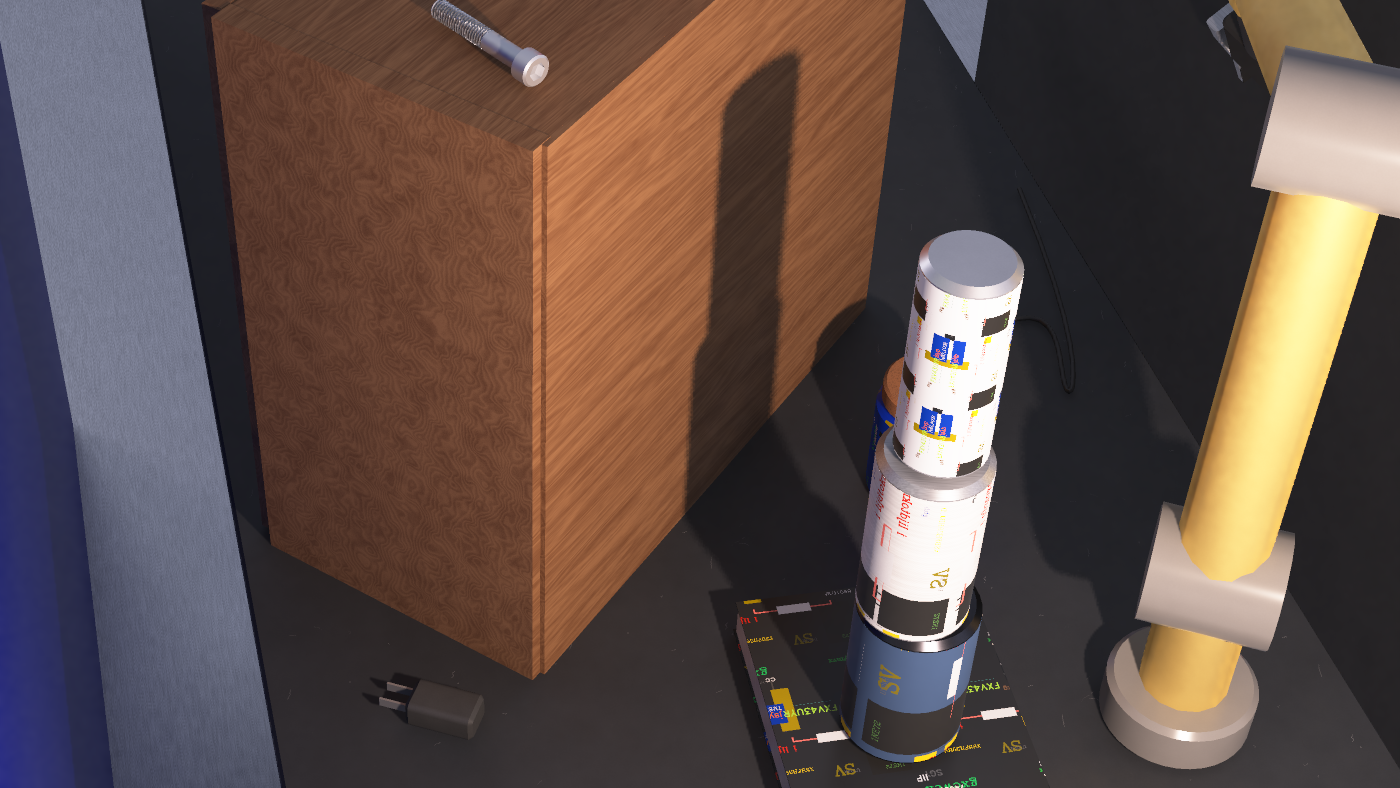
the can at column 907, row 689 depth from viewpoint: 1.31 m.
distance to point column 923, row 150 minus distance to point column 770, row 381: 0.27 m.
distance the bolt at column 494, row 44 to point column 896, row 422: 0.29 m.
